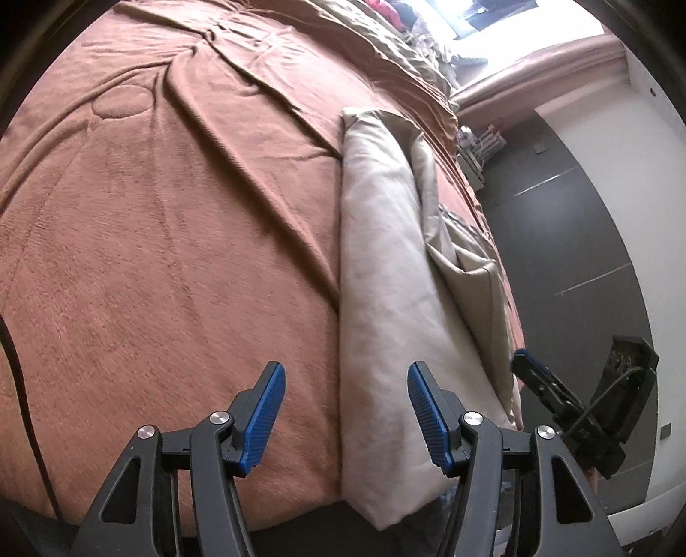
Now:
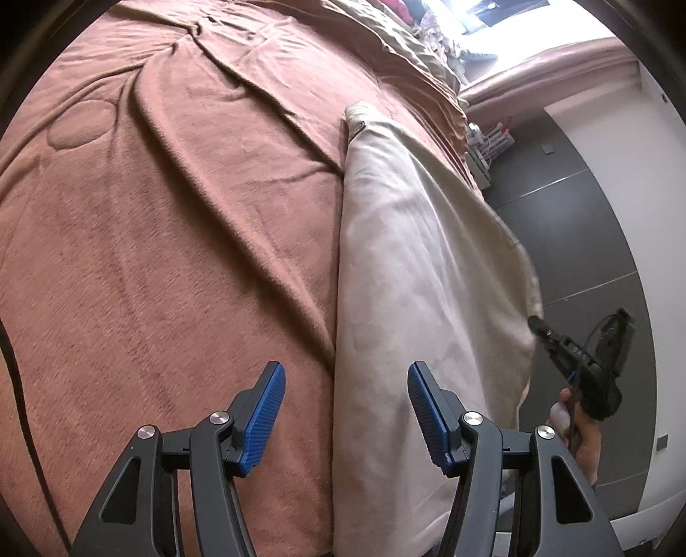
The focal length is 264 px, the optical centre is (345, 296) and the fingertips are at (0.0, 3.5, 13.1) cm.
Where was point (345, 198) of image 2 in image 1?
[344, 175]
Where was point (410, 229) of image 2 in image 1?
[398, 193]
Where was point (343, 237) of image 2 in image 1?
[343, 203]
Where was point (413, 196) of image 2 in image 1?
[400, 170]
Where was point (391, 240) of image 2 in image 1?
[383, 199]
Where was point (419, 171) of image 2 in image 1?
[405, 154]
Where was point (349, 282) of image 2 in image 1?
[349, 233]
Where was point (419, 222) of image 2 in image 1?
[406, 189]
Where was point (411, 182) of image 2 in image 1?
[399, 160]
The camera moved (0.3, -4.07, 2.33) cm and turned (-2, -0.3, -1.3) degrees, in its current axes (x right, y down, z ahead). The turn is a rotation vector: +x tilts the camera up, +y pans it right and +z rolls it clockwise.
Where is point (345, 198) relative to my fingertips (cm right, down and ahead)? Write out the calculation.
In image 1: (344, 175)
Lens distortion: too large to triangulate
Depth by eye ≈ 18.7 cm
Right of the camera ≈ 0.0 cm
Down from the camera ≈ -7.3 cm
From the fingertips = (right, down, depth) − fingertips = (0.0, -7.3, 18.7) − (0.0, 3.5, 13.1) = (0.0, -10.8, 5.6) cm
If I closed now, would that point be between the fingertips? no
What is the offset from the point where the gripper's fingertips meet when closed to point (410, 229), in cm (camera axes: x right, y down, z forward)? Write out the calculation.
In image 1: (398, 193)
Lens distortion: too large to triangulate
Depth by eye ≈ 16.8 cm
Right of the camera ≈ 4.3 cm
Down from the camera ≈ -4.5 cm
From the fingertips = (right, down, depth) − fingertips = (4.3, -4.5, 16.8) − (0.0, 3.5, 13.1) = (4.3, -8.0, 3.7) cm
If I closed now, would that point be between the fingertips? no
